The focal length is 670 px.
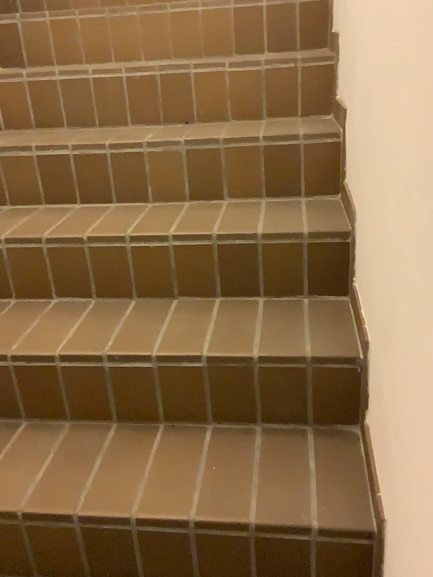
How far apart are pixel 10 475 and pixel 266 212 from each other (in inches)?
33.8

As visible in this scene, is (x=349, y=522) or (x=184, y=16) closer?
(x=349, y=522)

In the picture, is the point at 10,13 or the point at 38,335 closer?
the point at 38,335

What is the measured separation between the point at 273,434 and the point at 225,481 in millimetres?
179

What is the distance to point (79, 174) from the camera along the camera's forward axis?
6.11 ft

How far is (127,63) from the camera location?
2.06 meters

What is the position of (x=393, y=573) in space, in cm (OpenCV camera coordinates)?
(25, 40, 99)

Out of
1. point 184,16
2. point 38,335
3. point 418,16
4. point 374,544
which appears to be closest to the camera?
point 418,16

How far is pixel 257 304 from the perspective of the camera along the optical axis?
1.62 meters

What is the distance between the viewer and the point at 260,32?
7.12ft

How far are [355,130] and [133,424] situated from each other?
0.79 metres

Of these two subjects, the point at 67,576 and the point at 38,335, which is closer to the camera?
the point at 67,576

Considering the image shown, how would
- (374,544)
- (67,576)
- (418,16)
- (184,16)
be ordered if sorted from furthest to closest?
(184,16)
(67,576)
(374,544)
(418,16)

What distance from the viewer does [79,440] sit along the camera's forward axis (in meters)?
1.45

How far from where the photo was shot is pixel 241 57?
2.06 metres

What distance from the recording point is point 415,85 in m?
0.77

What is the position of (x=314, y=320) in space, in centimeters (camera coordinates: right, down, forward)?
(22, 7, 153)

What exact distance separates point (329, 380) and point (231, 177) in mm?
674

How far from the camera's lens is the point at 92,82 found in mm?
2061

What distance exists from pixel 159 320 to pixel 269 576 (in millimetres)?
591

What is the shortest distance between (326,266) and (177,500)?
2.15 ft

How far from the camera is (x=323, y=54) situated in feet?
6.80

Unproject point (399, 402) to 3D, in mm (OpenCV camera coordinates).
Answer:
(243, 151, 916)
